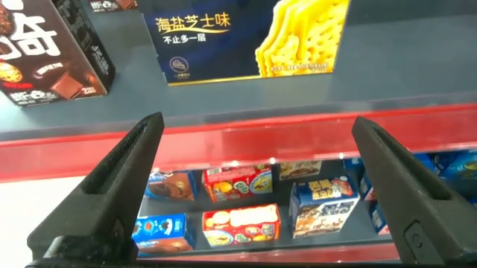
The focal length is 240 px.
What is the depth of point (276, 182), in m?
0.570
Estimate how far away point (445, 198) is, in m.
0.080
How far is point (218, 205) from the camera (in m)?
0.555
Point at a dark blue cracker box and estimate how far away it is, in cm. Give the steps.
Location: (162, 234)
Edge pixels: (161, 215), (164, 252)
Span in the image = √((164 - 161)² + (252 - 215)²) = 37 px
Physical span ≈ 7.5 cm
Depth = focal length × physical span / span in the image = 240 × 7.5 / 37 = 48.6 cm
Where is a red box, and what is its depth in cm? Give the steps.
Location: (242, 225)
Edge pixels: (203, 230), (279, 221)
Span in the image = √((279 - 203)² + (230 - 221)²) = 77 px
Physical span ≈ 14.2 cm
Depth = focal length × physical span / span in the image = 240 × 14.2 / 77 = 44.3 cm
